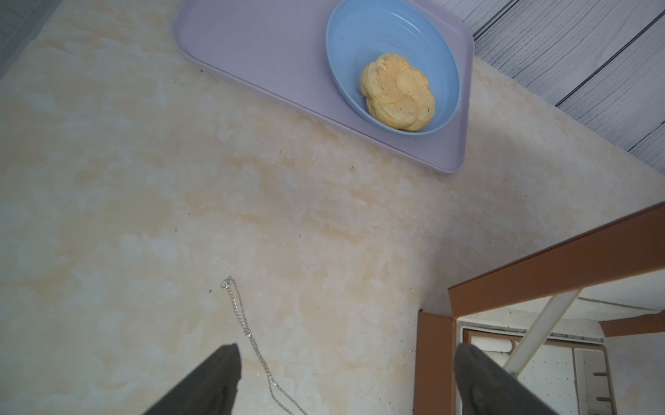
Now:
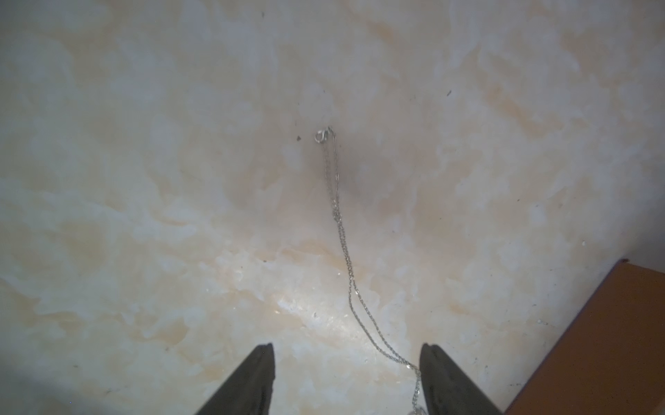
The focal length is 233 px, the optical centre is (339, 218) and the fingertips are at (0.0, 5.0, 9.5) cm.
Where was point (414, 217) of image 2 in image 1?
[301, 313]
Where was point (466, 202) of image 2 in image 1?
[331, 291]
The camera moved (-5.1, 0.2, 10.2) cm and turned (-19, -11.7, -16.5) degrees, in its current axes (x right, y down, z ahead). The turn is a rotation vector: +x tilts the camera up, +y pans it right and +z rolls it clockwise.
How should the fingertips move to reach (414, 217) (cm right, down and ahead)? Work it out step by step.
Match in image 1: (301, 313)
Lens distortion: small
Corrected for the turn = (301, 313) rotated by (19, 11.7, 16.5) degrees = (337, 224)
Disparity in x = 337 - 414 = -77 px
Pixels from centre = 337 - 339 = -2 px
Depth = (focal length × move right - pixels from centre × move ahead) / disparity = (233 × (-5.1) - (-2) × 10.2) / (-77) = (-1188.3 - (-20.4)) / (-77) = -1167.9 / (-77) = 15.2 cm
Right of the camera = (x - centre x) × depth / focal length = (414 - 339) × 15.2 / 233 = 4.9 cm
Down from the camera = (y - centre y) × depth / focal length = (217 - 218) × 15.2 / 233 = -0.1 cm
From the fingertips = (right, down, depth) - fingertips = (4.9, -0.1, 15.2) - (0.0, 5.0, 9.5) = (4.9, -5.1, 5.7) cm
Between the fingers? no
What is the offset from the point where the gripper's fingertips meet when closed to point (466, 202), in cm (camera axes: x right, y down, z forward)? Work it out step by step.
Match in image 1: (331, 291)
Lens distortion: small
Corrected for the turn = (331, 291) rotated by (19, 11.7, 16.5) degrees = (369, 214)
Disparity in x = 369 - 466 = -97 px
Pixels from centre = 369 - 339 = 30 px
Depth = (focal length × move right - pixels from centre × move ahead) / disparity = (233 × (-5.1) - 30 × 10.2) / (-97) = (-1188.3 - 306) / (-97) = -1494.3 / (-97) = 15.4 cm
Right of the camera = (x - centre x) × depth / focal length = (466 - 339) × 15.4 / 233 = 8.4 cm
Down from the camera = (y - centre y) × depth / focal length = (202 - 218) × 15.4 / 233 = -1.1 cm
From the fingertips = (right, down, depth) - fingertips = (8.4, -1.1, 15.4) - (0.0, 5.0, 9.5) = (8.4, -6.1, 5.9) cm
Between the fingers? no
